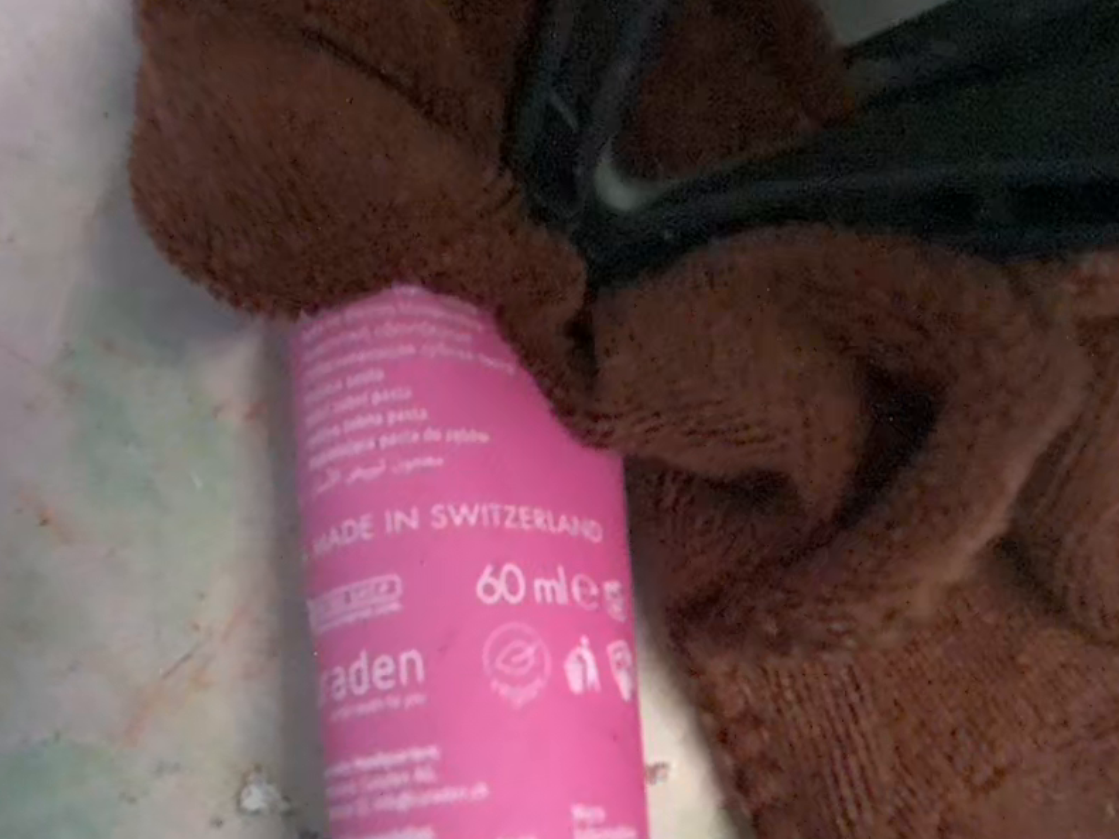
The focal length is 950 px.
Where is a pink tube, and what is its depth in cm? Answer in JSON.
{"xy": [469, 591], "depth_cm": 8.1}
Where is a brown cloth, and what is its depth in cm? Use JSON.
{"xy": [996, 490], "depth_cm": 8.4}
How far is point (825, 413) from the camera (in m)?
0.086
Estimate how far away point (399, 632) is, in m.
0.083
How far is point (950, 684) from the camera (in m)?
0.100
